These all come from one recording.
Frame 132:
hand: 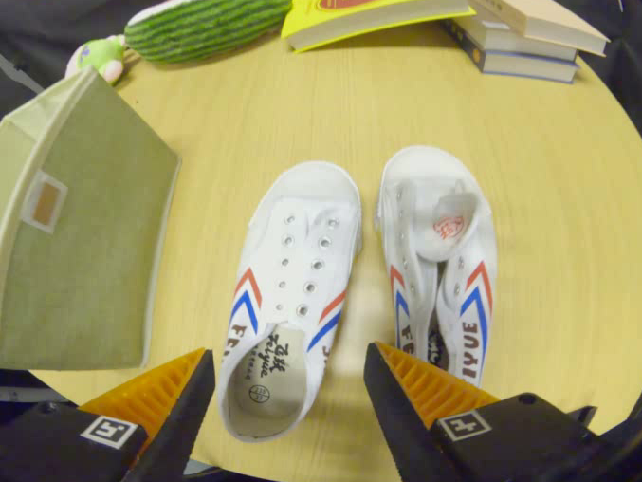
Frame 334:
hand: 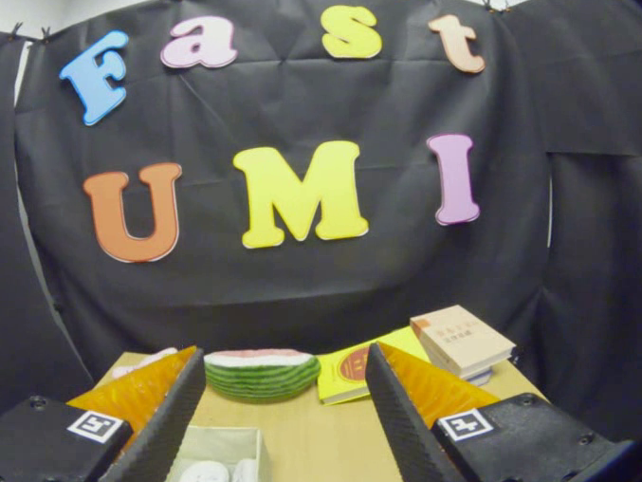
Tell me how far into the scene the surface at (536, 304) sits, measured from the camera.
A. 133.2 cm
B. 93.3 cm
B
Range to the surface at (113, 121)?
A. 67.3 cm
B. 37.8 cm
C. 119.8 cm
A
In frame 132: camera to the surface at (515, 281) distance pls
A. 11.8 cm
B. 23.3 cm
B
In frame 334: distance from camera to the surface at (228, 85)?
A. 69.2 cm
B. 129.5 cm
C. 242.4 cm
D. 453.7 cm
A
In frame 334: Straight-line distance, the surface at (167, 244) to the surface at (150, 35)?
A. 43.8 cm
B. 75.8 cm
B
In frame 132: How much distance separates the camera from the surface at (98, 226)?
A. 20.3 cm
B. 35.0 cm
A
